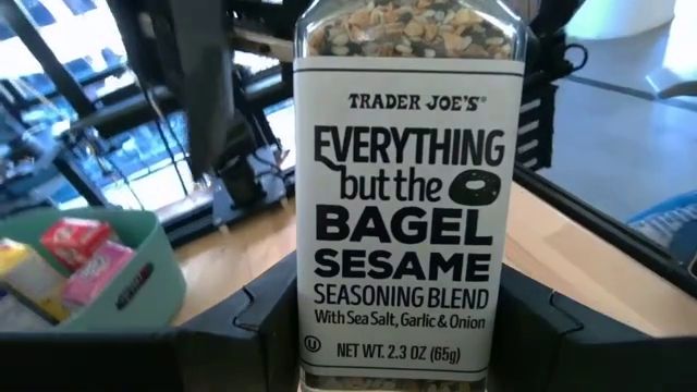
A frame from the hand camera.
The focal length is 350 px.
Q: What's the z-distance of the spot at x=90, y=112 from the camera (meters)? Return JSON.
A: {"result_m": 0.916}
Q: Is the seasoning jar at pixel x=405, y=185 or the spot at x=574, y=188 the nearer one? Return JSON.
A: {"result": "seasoning jar at pixel x=405, y=185"}
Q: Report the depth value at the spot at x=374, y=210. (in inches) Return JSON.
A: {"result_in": 2.7}
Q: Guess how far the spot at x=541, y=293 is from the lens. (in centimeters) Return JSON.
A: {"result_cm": 7.3}
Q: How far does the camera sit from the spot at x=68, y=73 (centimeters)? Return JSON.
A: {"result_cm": 86.4}
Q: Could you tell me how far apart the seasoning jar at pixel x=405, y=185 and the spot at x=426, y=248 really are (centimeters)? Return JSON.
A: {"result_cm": 1.4}
